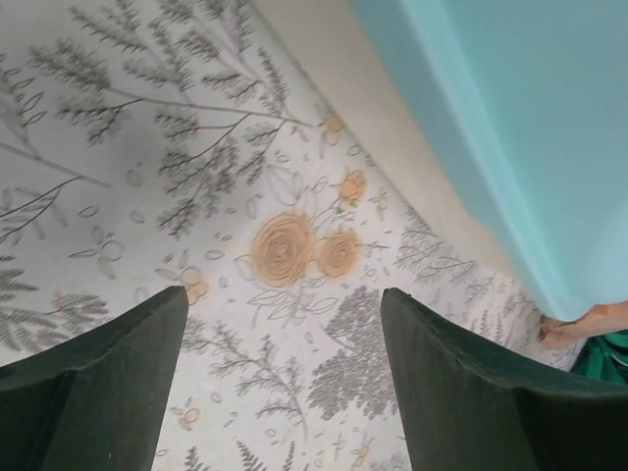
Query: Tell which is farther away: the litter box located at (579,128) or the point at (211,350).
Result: The point at (211,350).
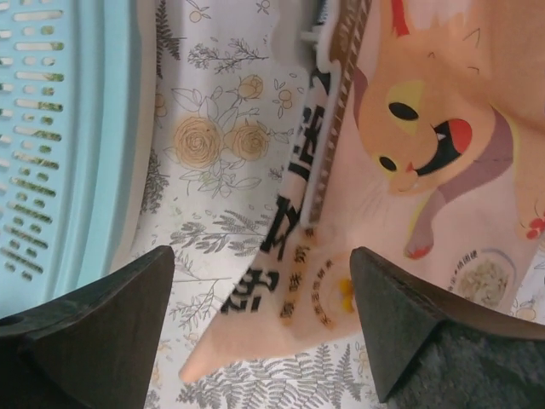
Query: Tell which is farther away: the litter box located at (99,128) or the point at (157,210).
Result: The point at (157,210).
